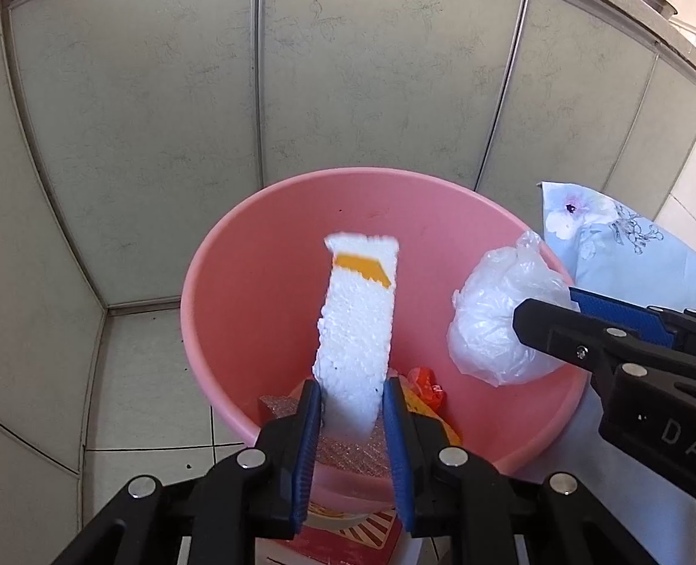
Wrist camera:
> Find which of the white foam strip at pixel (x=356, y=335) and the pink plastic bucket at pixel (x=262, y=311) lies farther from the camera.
Farther: the pink plastic bucket
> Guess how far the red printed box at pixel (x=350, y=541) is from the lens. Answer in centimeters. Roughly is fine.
Close to 27 centimeters.
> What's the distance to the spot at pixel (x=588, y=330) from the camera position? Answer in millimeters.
It's 99 millimeters away.
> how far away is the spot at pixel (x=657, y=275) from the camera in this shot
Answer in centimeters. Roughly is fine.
Estimated at 23 centimeters.
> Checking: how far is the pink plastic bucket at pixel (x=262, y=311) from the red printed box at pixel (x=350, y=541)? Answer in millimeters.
Estimated: 226 millimeters.
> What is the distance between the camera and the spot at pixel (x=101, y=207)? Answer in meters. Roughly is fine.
0.50 meters.
